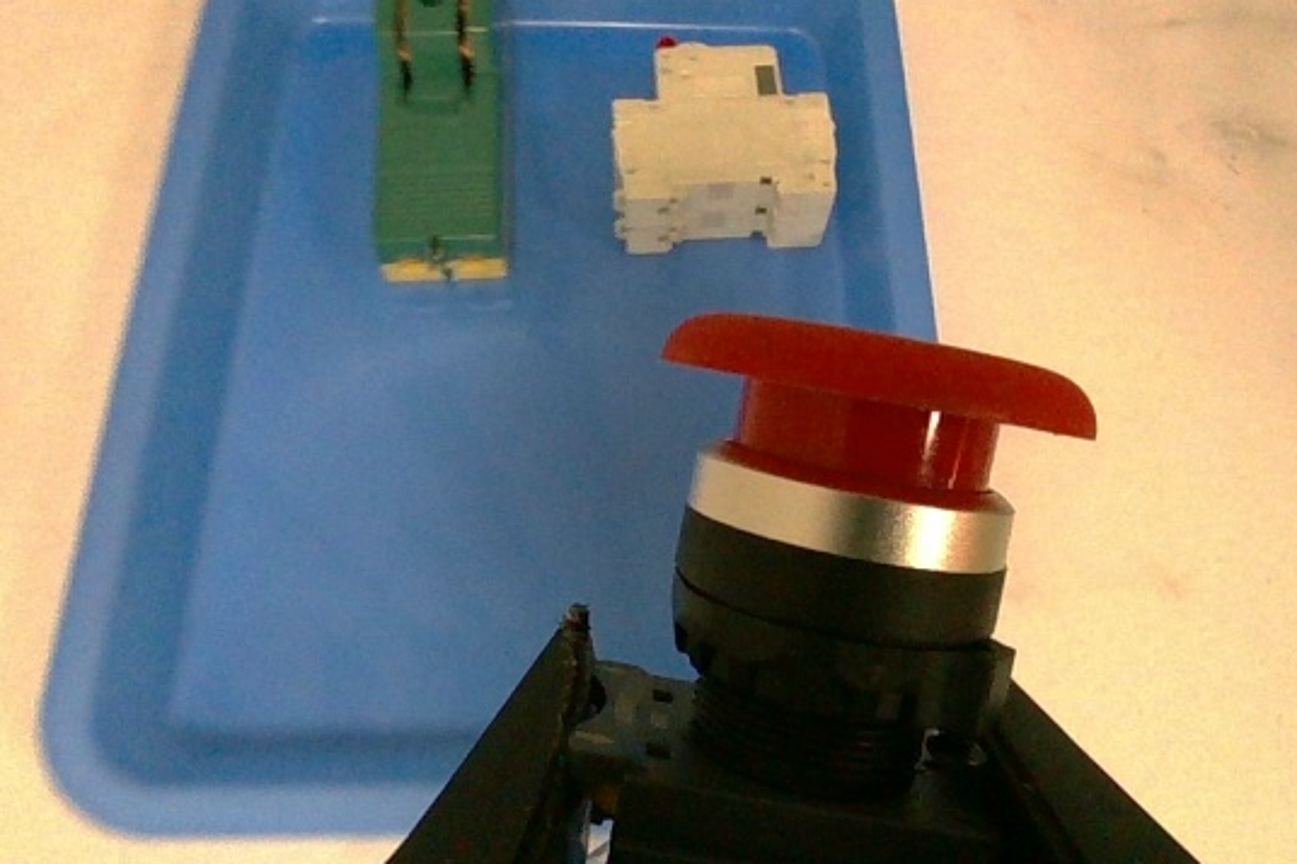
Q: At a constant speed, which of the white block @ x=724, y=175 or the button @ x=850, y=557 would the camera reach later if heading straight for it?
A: the white block
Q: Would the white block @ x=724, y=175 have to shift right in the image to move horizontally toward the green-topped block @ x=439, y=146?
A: no
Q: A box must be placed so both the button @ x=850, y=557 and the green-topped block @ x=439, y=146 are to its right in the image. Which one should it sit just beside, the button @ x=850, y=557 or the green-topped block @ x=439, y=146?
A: the green-topped block
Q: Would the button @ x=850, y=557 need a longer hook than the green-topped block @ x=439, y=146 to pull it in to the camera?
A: no
